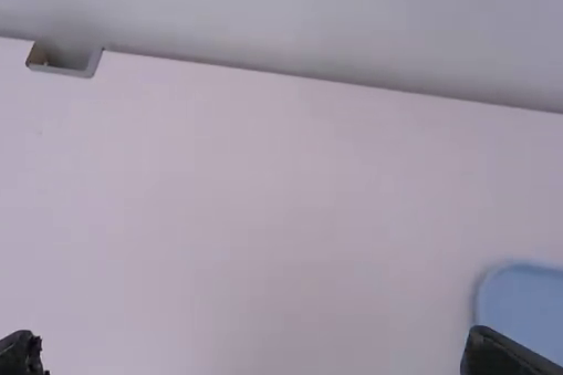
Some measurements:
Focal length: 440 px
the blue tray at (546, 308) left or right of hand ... right
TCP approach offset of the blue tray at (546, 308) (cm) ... 17
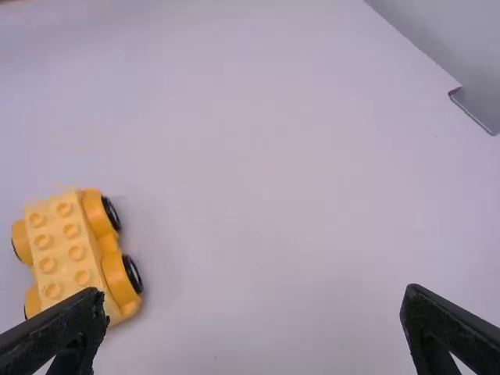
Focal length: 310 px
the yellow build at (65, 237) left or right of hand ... left
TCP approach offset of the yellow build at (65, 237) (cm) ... 8
